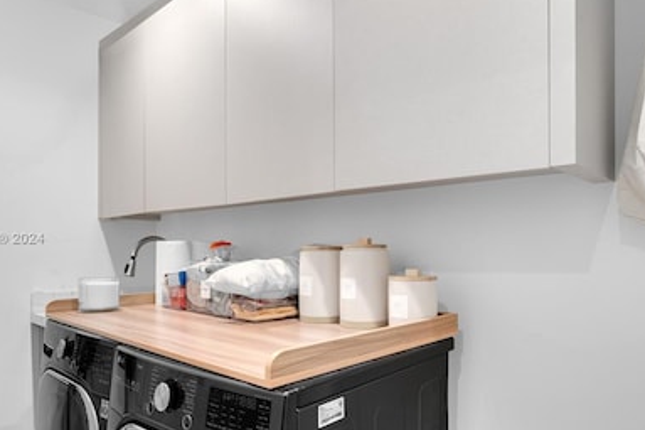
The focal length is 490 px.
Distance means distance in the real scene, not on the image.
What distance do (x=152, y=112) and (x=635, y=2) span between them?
181 cm

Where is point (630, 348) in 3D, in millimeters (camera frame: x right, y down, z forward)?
(728, 313, 1070)

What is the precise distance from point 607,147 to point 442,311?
2.11 ft

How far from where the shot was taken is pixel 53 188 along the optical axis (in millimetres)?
2555

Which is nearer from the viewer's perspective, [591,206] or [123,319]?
[591,206]

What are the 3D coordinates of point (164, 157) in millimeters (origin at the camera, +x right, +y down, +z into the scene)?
(-640, -231, 2089)

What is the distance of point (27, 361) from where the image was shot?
2476mm

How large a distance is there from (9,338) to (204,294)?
4.34 feet

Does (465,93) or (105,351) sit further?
(105,351)

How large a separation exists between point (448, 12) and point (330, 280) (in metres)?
0.77

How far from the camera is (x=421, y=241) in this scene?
1.49 m

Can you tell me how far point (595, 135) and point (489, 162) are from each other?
24 centimetres

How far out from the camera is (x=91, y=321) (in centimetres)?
171

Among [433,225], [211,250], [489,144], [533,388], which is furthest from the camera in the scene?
[211,250]

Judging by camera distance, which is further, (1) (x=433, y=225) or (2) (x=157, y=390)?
(1) (x=433, y=225)

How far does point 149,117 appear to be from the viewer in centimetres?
220

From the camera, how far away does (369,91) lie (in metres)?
1.26

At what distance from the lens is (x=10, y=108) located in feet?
8.07

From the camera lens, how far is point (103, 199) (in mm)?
2610

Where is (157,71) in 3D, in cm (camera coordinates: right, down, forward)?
(-68, -59, 215)

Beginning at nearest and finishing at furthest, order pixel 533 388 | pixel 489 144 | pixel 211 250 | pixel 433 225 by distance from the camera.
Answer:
pixel 489 144 → pixel 533 388 → pixel 433 225 → pixel 211 250

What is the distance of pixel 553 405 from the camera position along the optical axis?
119 centimetres

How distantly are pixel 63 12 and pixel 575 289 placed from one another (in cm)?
268
